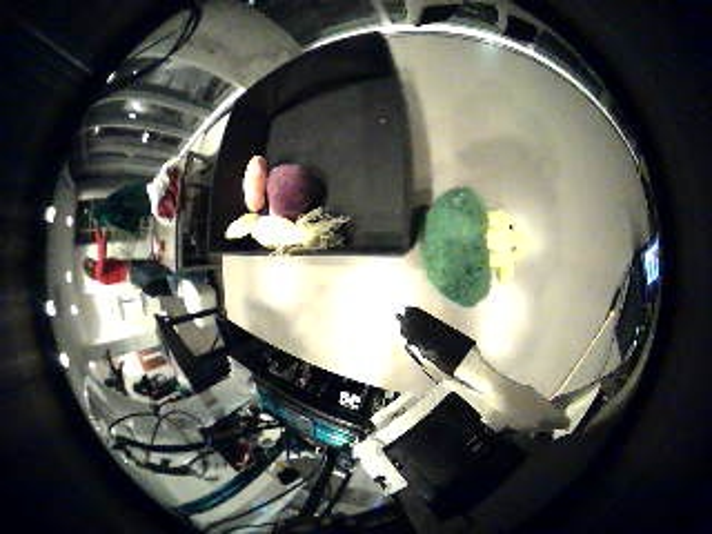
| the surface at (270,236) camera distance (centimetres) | 25 |
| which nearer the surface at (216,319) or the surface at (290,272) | surface at (290,272) |
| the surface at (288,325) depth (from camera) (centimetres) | 39 |
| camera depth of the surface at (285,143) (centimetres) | 35 |
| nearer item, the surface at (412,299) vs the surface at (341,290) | surface at (412,299) |
